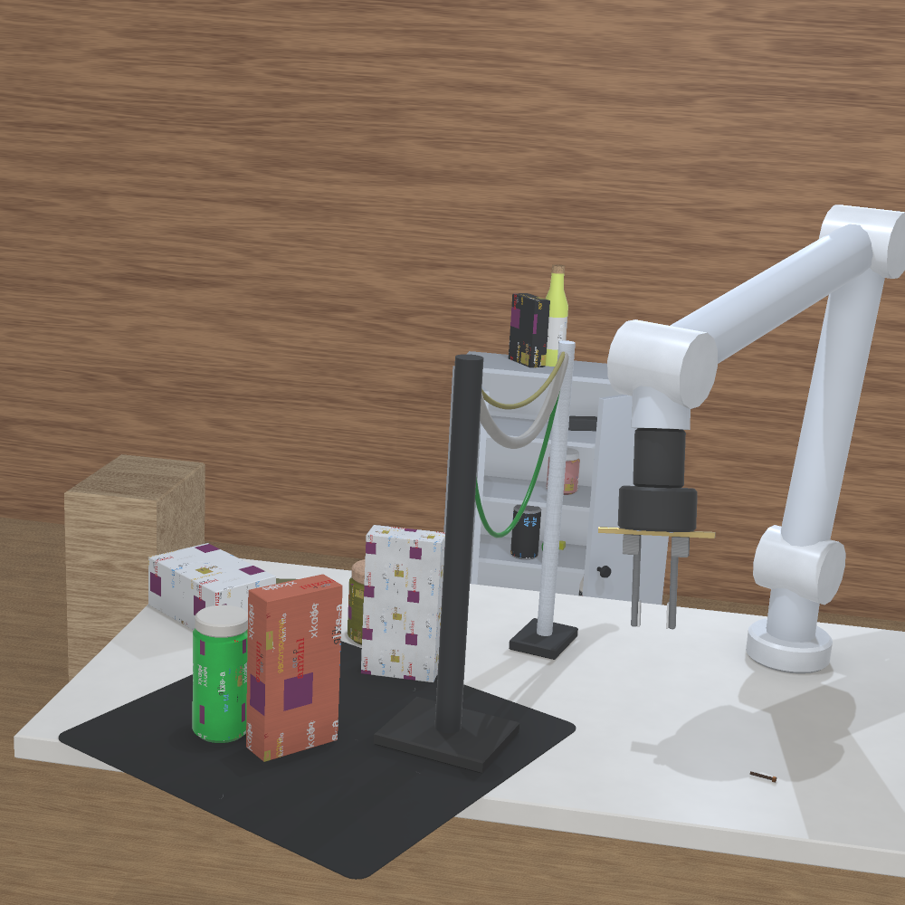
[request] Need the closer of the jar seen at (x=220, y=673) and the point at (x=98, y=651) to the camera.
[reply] The jar seen at (x=220, y=673).
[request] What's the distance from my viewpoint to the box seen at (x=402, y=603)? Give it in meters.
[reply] 1.64 meters.
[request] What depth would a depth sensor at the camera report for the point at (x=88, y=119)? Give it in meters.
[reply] 3.91 meters.
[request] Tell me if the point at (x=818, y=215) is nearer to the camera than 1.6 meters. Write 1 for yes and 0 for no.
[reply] 0
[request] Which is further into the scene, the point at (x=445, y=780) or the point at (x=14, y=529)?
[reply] The point at (x=14, y=529).
